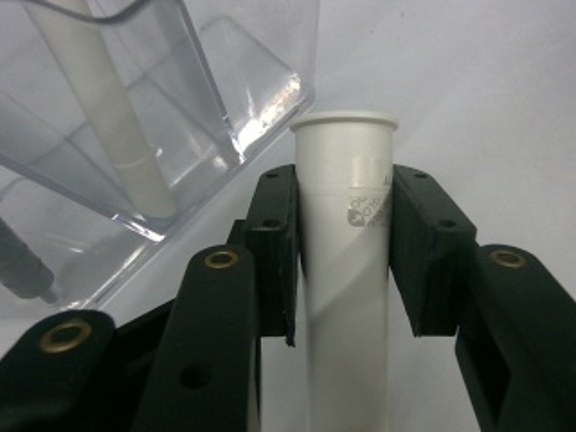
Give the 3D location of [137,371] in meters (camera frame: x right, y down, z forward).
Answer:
(-0.025, 0.027, 0.068)

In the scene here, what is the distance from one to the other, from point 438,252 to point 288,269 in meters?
0.028

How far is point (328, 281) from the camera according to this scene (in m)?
0.088

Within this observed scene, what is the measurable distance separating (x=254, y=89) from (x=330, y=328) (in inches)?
4.27

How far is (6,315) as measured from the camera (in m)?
0.146

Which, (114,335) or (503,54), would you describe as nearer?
(114,335)

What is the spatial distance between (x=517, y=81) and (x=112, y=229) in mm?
172

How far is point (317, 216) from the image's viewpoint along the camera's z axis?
0.281 feet

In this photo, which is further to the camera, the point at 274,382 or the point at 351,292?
the point at 274,382

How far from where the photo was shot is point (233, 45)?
6.55 inches

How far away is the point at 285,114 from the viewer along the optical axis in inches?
6.22

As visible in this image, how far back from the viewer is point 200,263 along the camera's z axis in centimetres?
7.4

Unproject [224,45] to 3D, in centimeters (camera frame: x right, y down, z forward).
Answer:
(-2.7, -7.2, 16.7)

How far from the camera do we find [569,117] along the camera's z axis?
0.494 ft

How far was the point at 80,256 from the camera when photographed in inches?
5.88

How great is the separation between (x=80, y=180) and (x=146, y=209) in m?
0.029

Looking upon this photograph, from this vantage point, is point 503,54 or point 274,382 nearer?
point 274,382

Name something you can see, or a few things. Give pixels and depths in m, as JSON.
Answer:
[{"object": "white tube", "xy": [344, 234], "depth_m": 0.084}]
